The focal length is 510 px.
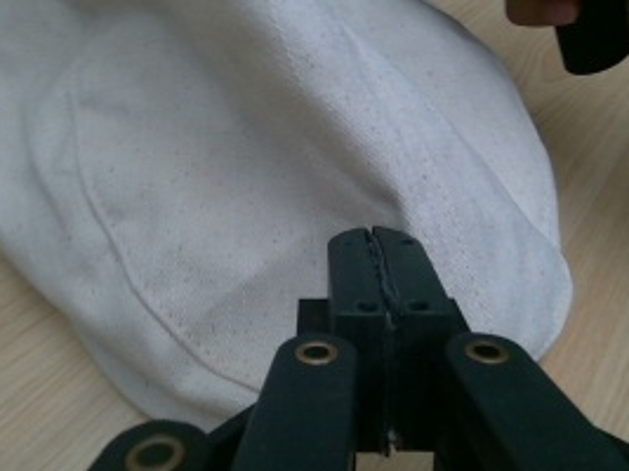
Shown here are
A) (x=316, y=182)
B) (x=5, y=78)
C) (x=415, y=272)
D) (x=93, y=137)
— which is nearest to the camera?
(x=415, y=272)

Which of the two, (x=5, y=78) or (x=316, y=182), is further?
(x=5, y=78)

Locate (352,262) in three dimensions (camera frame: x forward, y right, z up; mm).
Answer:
(93, 7, -5)

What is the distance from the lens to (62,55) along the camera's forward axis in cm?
15.0

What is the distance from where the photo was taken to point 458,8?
0.278m

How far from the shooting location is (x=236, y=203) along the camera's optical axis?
0.116 meters

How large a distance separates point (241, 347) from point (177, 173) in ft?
0.151

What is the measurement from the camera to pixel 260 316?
0.103 metres

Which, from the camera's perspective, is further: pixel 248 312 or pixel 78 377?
pixel 78 377

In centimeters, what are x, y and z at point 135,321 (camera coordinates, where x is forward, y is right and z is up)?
(10.2, -3.6, -1.7)

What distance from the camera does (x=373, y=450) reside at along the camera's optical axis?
0.081 metres

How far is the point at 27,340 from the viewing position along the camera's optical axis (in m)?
0.131

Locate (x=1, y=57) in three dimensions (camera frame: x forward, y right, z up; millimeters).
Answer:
(162, -100, 57)

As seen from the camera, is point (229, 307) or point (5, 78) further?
point (5, 78)

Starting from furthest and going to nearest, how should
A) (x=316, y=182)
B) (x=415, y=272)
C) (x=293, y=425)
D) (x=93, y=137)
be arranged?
(x=93, y=137), (x=316, y=182), (x=415, y=272), (x=293, y=425)

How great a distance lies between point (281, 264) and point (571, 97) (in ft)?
0.638

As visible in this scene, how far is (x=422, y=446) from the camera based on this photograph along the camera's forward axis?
8.0cm

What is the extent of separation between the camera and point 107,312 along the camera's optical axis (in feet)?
0.351

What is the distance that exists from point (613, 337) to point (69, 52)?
0.184m

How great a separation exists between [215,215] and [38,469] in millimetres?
69

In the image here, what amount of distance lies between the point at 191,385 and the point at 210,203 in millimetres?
41

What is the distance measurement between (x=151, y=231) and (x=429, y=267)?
6.2cm

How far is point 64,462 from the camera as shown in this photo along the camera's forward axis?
0.376 ft
